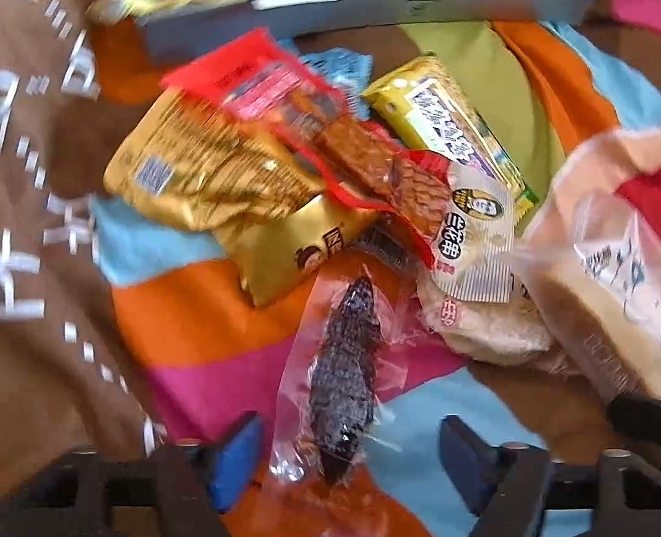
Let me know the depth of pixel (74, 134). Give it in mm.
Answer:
192
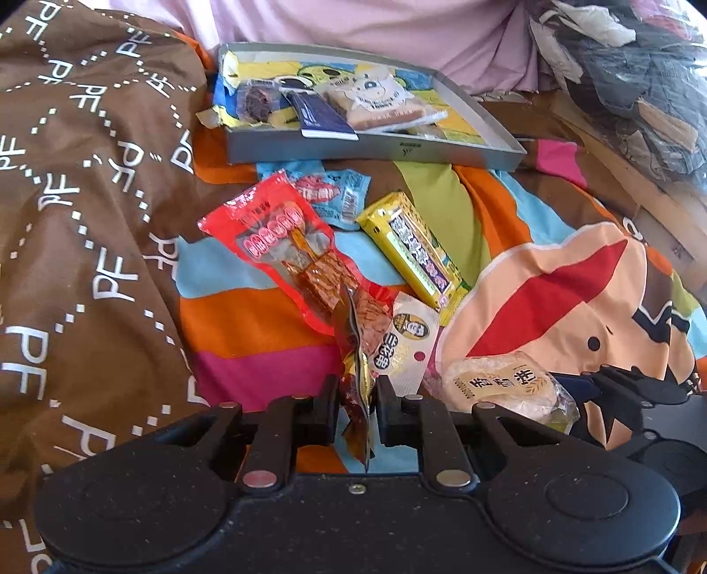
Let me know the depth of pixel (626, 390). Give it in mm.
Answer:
155
